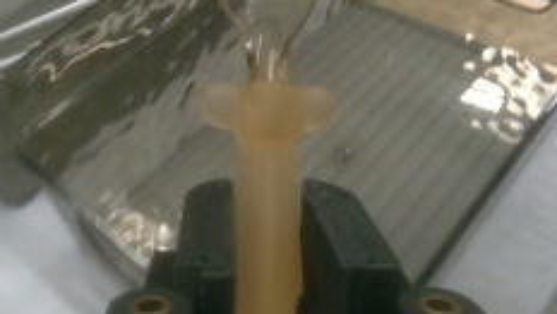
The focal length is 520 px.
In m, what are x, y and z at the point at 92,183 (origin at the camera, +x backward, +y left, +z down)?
(-0.245, 0.090, 0.013)

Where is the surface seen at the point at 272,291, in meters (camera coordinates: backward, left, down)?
(-0.089, 0.001, 0.023)

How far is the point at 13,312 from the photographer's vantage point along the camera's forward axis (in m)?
0.230

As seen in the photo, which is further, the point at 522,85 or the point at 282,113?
the point at 522,85

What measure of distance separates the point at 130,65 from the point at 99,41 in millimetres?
44

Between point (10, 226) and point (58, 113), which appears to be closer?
point (58, 113)

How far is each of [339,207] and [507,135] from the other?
231 mm

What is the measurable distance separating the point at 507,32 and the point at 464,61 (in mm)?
28

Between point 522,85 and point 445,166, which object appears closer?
point 445,166

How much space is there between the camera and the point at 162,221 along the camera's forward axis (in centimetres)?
25.9

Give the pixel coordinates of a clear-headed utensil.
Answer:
(265, 128)

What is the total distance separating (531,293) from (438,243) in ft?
0.143

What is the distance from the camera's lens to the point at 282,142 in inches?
3.68

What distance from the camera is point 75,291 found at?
9.35 inches

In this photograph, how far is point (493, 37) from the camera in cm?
33.5

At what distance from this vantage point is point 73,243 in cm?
25.4

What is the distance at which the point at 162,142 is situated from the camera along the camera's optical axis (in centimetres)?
27.5

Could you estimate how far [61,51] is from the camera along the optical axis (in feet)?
0.796
